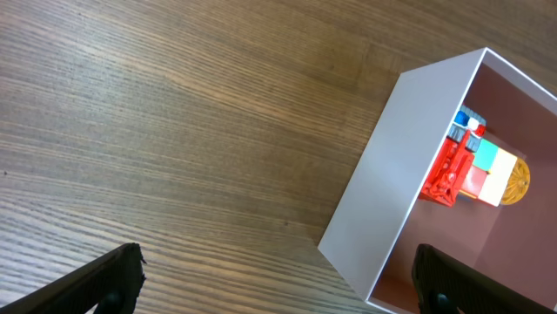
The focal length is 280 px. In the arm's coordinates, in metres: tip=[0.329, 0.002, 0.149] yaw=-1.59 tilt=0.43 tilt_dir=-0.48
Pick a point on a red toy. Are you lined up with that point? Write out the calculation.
Red toy: at (455, 158)
Going straight down, the gripper lands at: (241, 182)
Error right in the picture ≈ 0.157 m
Error up in the picture ≈ 0.027 m
Picture right, in the arm's axes = (cos(yaw), sin(yaw)) = (cos(-1.59), sin(-1.59)) = (-0.019, -1.000)
Picture up, in the arm's axes = (-sin(yaw), cos(yaw)) = (1.000, -0.019)
Move = error right · picture right + error up · picture up = 0.157 · (-0.019, -1.000) + 0.027 · (1.000, -0.019) = (0.024, -0.158) m
Target = tip + move = (0.329, 0.002) + (0.024, -0.158) = (0.353, -0.156) m
Distance to move = √(0.024² + (-0.158)²) = 0.160 m
Lined up (within 0.02 m)? 0.160 ≥ 0.02, so no
